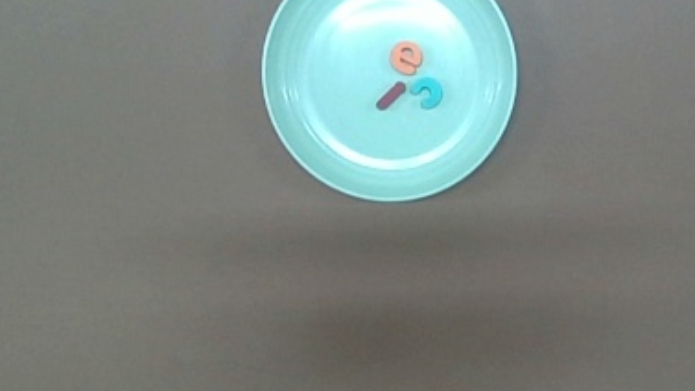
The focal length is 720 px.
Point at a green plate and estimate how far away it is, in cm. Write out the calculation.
Pixel: (388, 50)
Edges: (262, 72), (517, 72)
Size in the image = 517 - 262 = 255 px
Physical size: about 19.7 cm
Depth = focal length * physical size / size in the image = 720 * 19.7 / 255 = 55.6 cm
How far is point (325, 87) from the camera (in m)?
0.57
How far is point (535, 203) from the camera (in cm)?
59.0
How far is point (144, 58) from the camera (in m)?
0.58
